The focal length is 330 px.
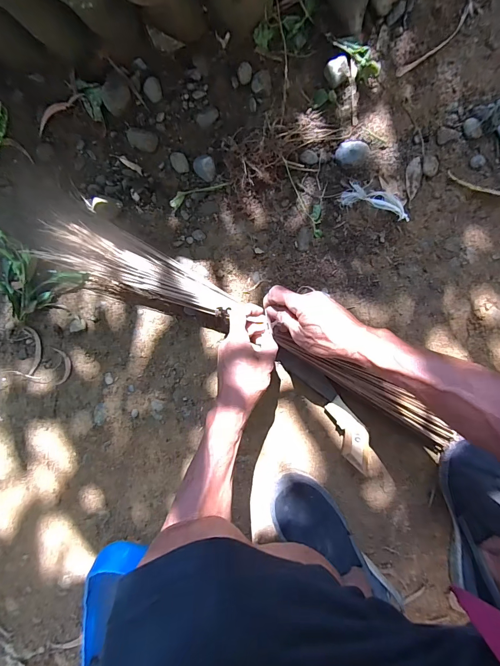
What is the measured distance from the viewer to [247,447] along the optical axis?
573 millimetres

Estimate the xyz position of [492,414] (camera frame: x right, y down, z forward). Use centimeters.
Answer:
(22.6, 7.6, 30.3)

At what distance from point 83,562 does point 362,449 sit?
55.2cm

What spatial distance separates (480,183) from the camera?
0.553 metres

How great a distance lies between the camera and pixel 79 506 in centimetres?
58.7

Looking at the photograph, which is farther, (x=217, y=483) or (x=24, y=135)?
(x=24, y=135)

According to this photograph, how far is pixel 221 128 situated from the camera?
0.551m

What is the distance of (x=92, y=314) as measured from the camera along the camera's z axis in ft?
1.990

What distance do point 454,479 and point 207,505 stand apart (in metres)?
0.394

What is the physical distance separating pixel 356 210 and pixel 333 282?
131 mm

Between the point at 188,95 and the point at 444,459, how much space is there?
0.731m

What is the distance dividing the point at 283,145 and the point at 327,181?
9.6cm

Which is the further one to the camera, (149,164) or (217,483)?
(149,164)

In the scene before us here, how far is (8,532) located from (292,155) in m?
0.862

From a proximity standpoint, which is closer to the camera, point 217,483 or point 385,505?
point 217,483

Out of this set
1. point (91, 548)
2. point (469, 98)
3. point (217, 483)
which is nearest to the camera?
point (217, 483)

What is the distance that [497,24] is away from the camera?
0.515m

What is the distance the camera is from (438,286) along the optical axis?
0.559 meters

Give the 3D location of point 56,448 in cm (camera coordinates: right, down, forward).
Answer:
(-35.3, 21.2, 59.4)

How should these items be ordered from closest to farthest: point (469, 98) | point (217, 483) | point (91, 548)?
point (217, 483), point (469, 98), point (91, 548)

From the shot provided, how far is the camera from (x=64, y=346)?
610mm

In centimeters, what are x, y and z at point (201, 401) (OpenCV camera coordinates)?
(-8.6, 12.3, 58.0)

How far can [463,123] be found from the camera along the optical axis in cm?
54.7
